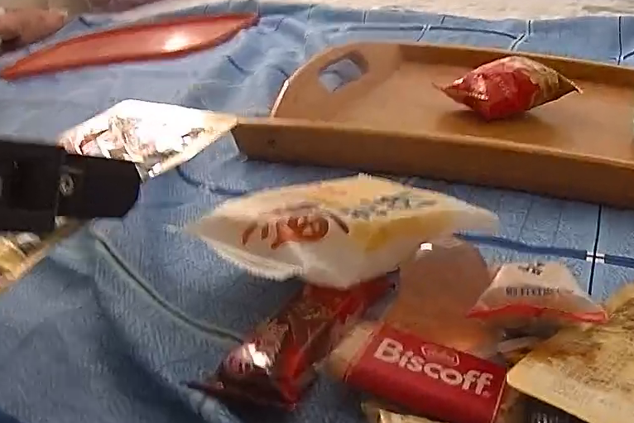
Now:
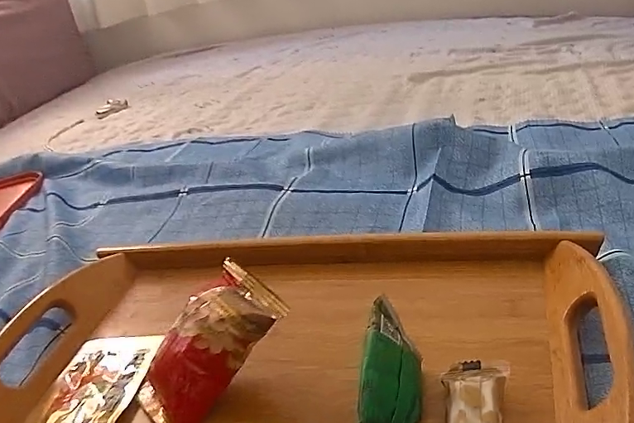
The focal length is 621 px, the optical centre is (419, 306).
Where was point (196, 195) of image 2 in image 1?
[439, 31]
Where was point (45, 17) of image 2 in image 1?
out of view
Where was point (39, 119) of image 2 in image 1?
out of view
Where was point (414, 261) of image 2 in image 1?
out of view
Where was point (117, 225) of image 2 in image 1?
hidden
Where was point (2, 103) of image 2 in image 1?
out of view
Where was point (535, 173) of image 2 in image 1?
out of view
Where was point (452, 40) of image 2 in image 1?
out of view
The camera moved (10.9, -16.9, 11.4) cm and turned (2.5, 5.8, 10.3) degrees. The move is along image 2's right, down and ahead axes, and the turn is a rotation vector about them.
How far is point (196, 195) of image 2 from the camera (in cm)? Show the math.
Same point in image 1: (439, 31)
Lens distortion: too large to triangulate
Depth by eye ~ 54.1 cm
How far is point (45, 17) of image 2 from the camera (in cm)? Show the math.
Same point in image 1: out of view, so can't triangulate
Depth by eye ~ 130.6 cm
